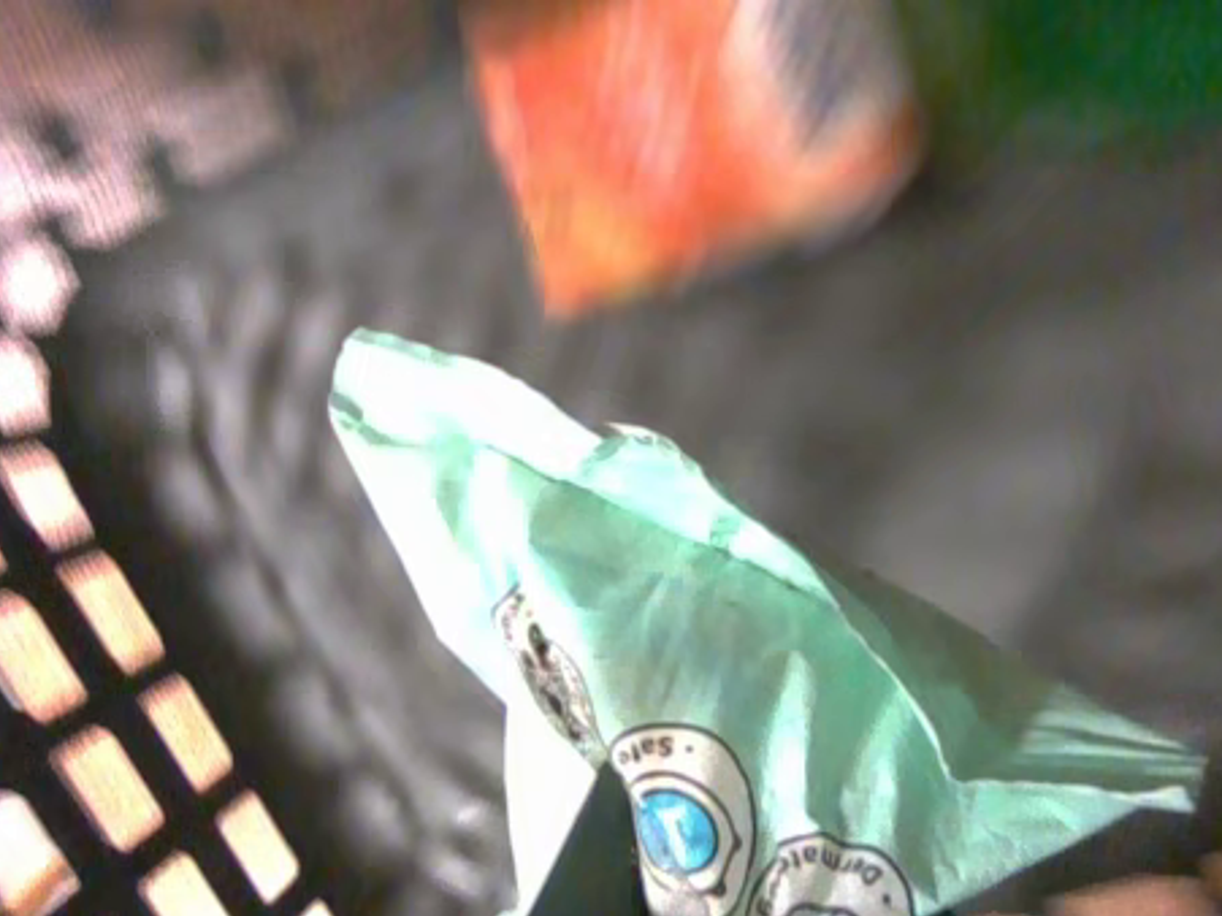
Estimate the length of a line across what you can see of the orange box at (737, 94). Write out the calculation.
Real size ≈ 7.8 cm
Edge pixels: (498, 164), (896, 49)
Size in pixels = √((896 - 498)² + (164 - 49)²) = 414 px
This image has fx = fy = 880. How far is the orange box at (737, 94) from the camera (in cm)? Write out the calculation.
Distance from the camera = focal length × real size / size in pixels = 880 × 7.8 / 414 = 16.6 cm
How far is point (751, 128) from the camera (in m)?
0.16
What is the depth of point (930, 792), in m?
0.07
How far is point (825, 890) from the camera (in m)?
0.07
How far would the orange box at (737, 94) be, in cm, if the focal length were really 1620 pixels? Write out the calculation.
Distance from the camera = focal length × real size / size in pixels = 1620 × 7.8 / 414 = 30.5 cm
